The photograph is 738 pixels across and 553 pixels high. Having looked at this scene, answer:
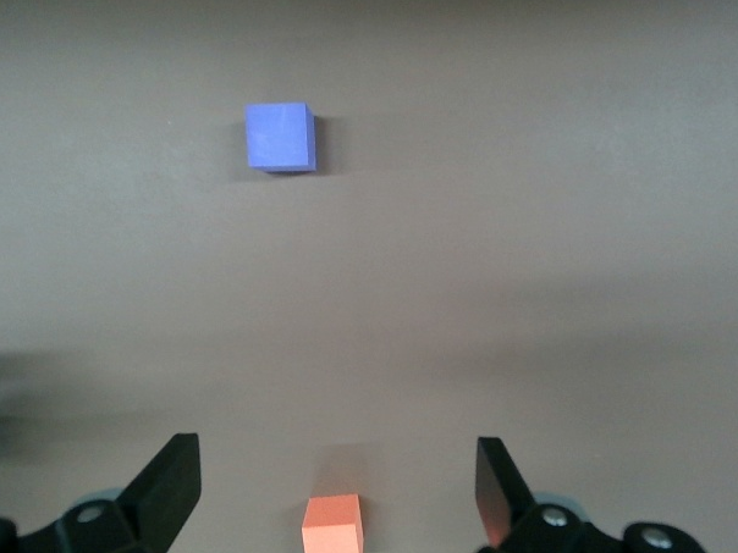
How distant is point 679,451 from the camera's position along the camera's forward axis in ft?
1.853

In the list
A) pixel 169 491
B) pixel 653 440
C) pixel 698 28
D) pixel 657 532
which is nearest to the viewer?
pixel 657 532

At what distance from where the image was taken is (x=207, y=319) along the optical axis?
0.549m

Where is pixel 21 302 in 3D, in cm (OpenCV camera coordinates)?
(-40.4, 3.0, 54.8)

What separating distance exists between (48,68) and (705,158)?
0.730 metres

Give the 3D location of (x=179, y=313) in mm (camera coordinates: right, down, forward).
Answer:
(-220, 42, 548)

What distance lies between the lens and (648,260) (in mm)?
534

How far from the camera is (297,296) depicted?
544 mm

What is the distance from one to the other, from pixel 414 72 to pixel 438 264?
21.1cm

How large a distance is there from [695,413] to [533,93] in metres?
0.424

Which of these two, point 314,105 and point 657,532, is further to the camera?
point 314,105

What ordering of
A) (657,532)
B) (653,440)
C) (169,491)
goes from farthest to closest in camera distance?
(653,440) > (169,491) > (657,532)

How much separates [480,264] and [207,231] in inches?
12.29

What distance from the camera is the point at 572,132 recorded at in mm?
515

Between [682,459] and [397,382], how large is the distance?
0.360 metres

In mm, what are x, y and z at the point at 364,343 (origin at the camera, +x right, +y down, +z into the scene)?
(-5, 78, 551)

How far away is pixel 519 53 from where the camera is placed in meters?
0.505

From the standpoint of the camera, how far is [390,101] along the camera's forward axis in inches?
20.21

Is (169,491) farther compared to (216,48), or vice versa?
(216,48)

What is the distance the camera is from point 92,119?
0.519m

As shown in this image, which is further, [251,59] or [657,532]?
[251,59]

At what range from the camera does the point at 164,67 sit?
511mm

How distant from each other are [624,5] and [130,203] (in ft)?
1.910
